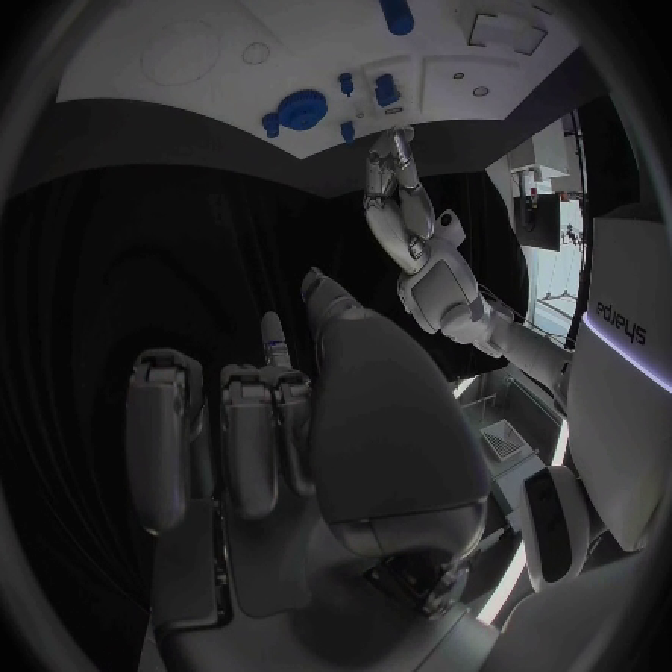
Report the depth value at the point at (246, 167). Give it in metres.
about 0.320 metres
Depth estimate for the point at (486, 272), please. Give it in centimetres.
about 126.4 centimetres
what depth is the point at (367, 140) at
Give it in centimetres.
about 32.9 centimetres
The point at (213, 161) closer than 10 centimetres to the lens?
nope
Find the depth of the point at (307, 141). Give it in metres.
about 0.291 metres
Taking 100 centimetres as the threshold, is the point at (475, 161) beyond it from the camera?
nope
